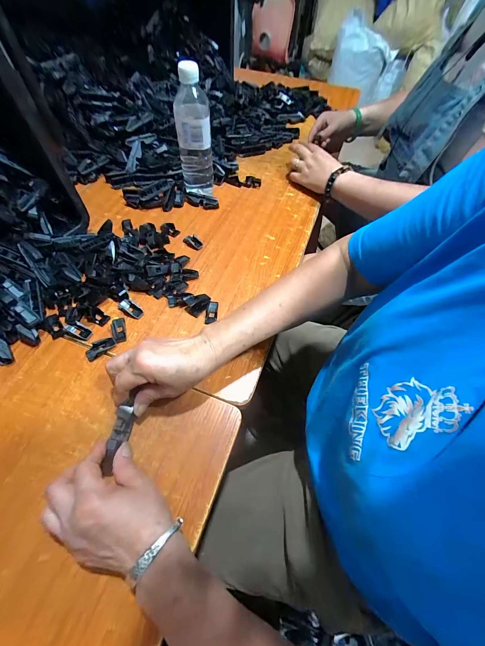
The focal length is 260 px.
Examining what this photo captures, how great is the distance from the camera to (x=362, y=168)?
2.685 ft

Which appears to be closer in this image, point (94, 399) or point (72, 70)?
point (94, 399)

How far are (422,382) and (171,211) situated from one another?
53.3cm

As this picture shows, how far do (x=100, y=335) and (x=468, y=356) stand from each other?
428 mm

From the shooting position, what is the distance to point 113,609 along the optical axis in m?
0.25

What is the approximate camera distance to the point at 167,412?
0.34 metres

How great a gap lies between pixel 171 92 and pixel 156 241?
48.8cm

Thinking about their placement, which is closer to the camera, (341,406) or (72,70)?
(341,406)

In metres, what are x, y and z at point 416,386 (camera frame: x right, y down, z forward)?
(0.143, 0.052, 0.212)

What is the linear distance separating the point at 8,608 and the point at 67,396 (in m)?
0.20

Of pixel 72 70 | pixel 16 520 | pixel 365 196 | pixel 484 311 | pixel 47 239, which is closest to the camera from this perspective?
pixel 484 311

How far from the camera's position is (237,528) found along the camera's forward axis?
382 mm

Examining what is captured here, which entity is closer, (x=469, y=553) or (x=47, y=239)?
(x=469, y=553)

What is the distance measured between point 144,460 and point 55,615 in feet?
0.47

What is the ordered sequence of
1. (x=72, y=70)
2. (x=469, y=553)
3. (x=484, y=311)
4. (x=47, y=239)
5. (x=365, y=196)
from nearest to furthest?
(x=469, y=553) < (x=484, y=311) < (x=47, y=239) < (x=365, y=196) < (x=72, y=70)

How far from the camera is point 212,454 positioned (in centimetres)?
31.6

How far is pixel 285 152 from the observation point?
0.70m

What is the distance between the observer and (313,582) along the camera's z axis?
317 millimetres

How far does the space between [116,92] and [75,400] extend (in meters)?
0.80

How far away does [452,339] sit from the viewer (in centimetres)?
19.3

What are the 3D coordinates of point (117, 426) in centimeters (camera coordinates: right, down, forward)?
(-15.0, 12.4, 30.9)

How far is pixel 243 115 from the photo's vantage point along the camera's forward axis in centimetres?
73.4

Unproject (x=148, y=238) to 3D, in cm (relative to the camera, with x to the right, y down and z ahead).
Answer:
(-17.8, -16.1, 48.7)
